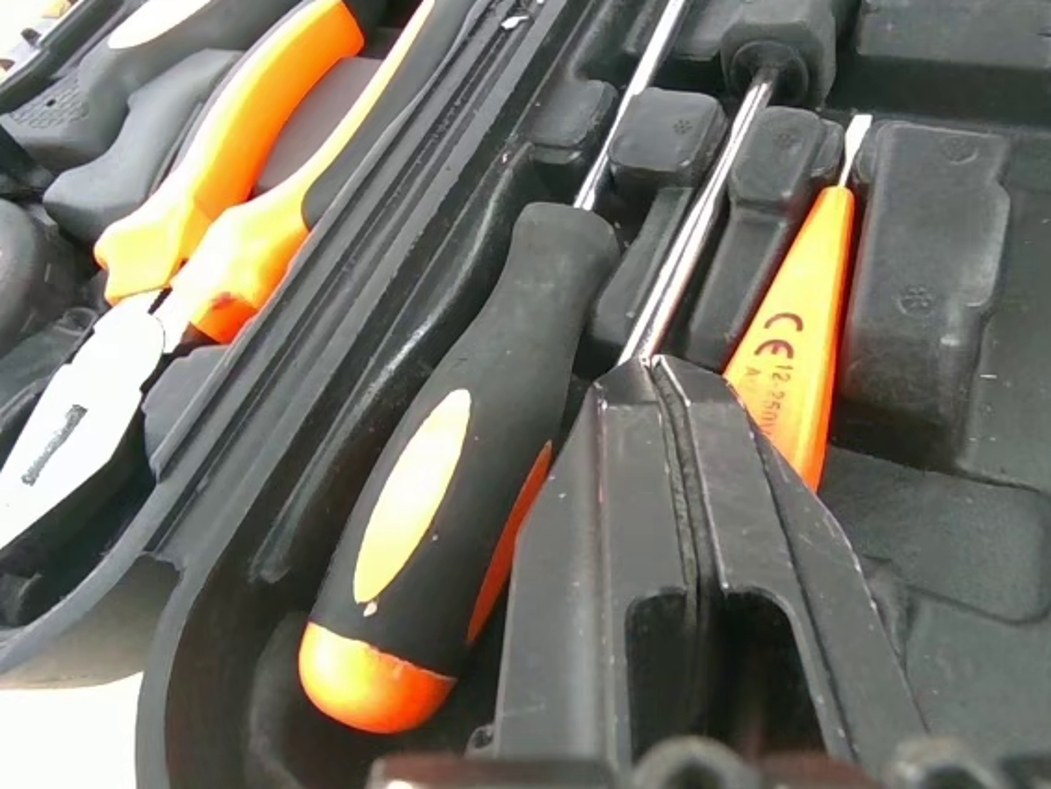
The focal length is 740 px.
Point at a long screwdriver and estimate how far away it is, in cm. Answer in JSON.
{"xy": [485, 437], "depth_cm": 10.2}
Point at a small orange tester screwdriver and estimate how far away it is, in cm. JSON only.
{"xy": [801, 316], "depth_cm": 10.5}
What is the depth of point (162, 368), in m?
0.123
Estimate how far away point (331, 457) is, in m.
0.105
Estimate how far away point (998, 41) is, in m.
0.128
